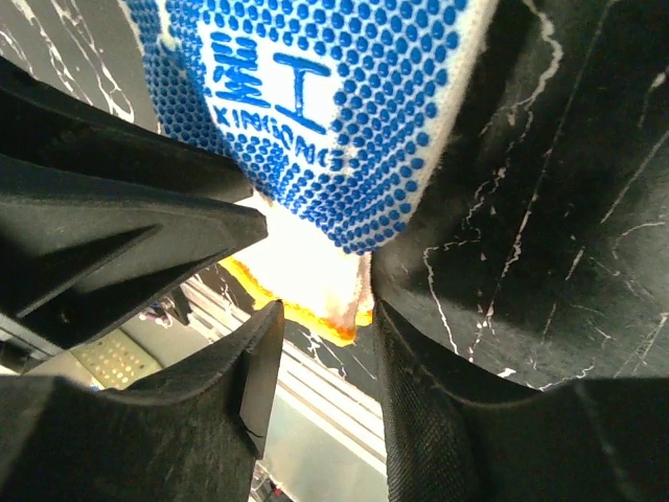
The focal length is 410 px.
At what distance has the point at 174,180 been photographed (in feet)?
0.495

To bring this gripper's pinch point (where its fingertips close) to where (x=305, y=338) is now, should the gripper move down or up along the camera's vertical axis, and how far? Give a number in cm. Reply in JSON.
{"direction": "down", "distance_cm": 3.0}

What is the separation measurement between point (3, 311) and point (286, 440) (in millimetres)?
382

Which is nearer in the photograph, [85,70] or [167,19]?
[167,19]

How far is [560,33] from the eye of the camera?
3.01 inches

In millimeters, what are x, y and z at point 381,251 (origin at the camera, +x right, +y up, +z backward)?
(17, 1, -150)

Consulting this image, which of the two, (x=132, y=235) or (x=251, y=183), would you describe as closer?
(x=132, y=235)

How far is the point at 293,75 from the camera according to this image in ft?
0.340

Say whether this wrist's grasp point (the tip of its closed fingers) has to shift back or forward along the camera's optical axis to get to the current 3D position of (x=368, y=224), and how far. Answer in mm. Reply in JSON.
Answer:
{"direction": "back", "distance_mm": 30}

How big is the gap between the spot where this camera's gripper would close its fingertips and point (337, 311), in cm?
1.0

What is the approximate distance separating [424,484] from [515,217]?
0.069 m

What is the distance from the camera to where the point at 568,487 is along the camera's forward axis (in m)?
0.035

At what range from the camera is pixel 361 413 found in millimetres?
261

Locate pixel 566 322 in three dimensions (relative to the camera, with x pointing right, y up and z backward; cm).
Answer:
(6.6, -1.9, -11.6)

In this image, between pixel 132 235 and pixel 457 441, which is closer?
pixel 457 441

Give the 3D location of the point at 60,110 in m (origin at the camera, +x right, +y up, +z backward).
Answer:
(-0.086, 0.045, -0.127)

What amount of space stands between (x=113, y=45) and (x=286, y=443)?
41.6 cm

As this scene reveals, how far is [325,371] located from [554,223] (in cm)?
18.5

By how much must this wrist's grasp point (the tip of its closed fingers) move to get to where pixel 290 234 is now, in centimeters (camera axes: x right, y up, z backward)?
(-1.4, 2.7, 0.0)

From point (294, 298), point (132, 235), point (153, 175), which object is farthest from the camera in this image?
point (294, 298)

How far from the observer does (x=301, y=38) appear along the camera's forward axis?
96 mm

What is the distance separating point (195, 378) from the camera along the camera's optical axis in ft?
0.253

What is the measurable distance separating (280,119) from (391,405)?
0.084 meters

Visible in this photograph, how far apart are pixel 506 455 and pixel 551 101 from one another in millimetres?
71

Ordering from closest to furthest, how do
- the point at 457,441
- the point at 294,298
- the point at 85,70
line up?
1. the point at 457,441
2. the point at 294,298
3. the point at 85,70

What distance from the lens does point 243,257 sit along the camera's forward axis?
0.179 meters

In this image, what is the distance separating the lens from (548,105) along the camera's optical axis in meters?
0.085
